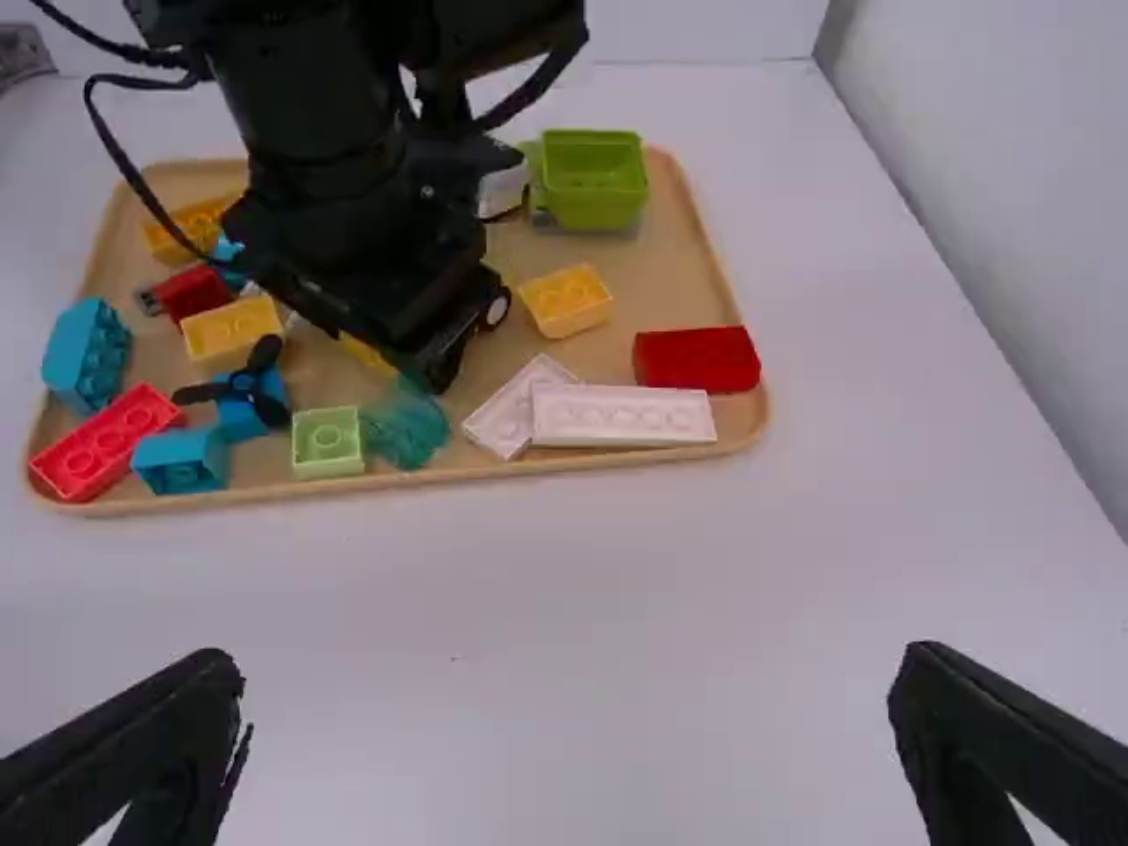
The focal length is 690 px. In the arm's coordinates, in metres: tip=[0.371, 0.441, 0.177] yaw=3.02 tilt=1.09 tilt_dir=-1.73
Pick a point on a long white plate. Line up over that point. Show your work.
Long white plate: pixel (624, 416)
Where the gripper would land: (533, 844)
Error right in the image: about 0.042 m
Error up in the image: about 0.191 m
Image right, in the arm's axes = (cos(yaw), sin(yaw)) = (cos(3.02), sin(3.02)) = (-0.993, 0.121)
Image up, in the arm's axes = (-sin(yaw), cos(yaw)) = (-0.121, -0.993)
Move = error right * image right + error up * image up = 0.042 * (-0.993, 0.121) + 0.191 * (-0.121, -0.993) = (-0.065, -0.185) m
Target = tip + move = (0.371, 0.441) + (-0.065, -0.185) = (0.306, 0.256) m
Length of the move = sqrt((-0.065)^2 + (-0.185)^2) = 0.196 m
Lined up before moving (within 0.02 m)? 0.196 >= 0.02, so no
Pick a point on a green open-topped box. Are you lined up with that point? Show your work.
Green open-topped box: pixel (594, 182)
Where the gripper would land: (533, 844)
Error right in the image: about 0.031 m
Error up in the image: about 0.380 m
Image right, in the arm's axes = (cos(yaw), sin(yaw)) = (cos(3.02), sin(3.02)) = (-0.993, 0.121)
Image up, in the arm's axes = (-sin(yaw), cos(yaw)) = (-0.121, -0.993)
Move = error right * image right + error up * image up = 0.031 * (-0.993, 0.121) + 0.380 * (-0.121, -0.993) = (-0.077, -0.374) m
Target = tip + move = (0.371, 0.441) + (-0.077, -0.374) = (0.294, 0.067) m
Length of the move = sqrt((-0.077)^2 + (-0.374)^2) = 0.382 m
Lined up (within 0.02 m)? 0.382 >= 0.02, so no
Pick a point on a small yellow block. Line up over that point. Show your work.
Small yellow block: pixel (566, 300)
Where the gripper would land: (533, 844)
Error right in the image: about 0.012 m
Error up in the image: about 0.268 m
Image right, in the arm's axes = (cos(yaw), sin(yaw)) = (cos(3.02), sin(3.02)) = (-0.993, 0.121)
Image up, in the arm's axes = (-sin(yaw), cos(yaw)) = (-0.121, -0.993)
Move = error right * image right + error up * image up = 0.012 * (-0.993, 0.121) + 0.268 * (-0.121, -0.993) = (-0.044, -0.265) m
Target = tip + move = (0.371, 0.441) + (-0.044, -0.265) = (0.327, 0.176) m
Length of the move = sqrt((-0.044)^2 + (-0.265)^2) = 0.269 m
Lined up before moving (within 0.02 m)? 0.269 >= 0.02, so no
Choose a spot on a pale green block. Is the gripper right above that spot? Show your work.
Pale green block: pixel (326, 443)
Where the gripper would land: (533, 844)
Error right in the image: about -0.106 m
Error up in the image: about 0.167 m
Image right, in the arm's axes = (cos(yaw), sin(yaw)) = (cos(3.02), sin(3.02)) = (-0.993, 0.121)
Image up, in the arm's axes = (-sin(yaw), cos(yaw)) = (-0.121, -0.993)
Move = error right * image right + error up * image up = -0.106 * (-0.993, 0.121) + 0.167 * (-0.121, -0.993) = (0.085, -0.179) m
Target = tip + move = (0.371, 0.441) + (0.085, -0.179) = (0.456, 0.262) m
Length of the move = sqrt(0.085^2 + (-0.179)^2) = 0.198 m
Lined up (within 0.02 m)? 0.198 >= 0.02, so no
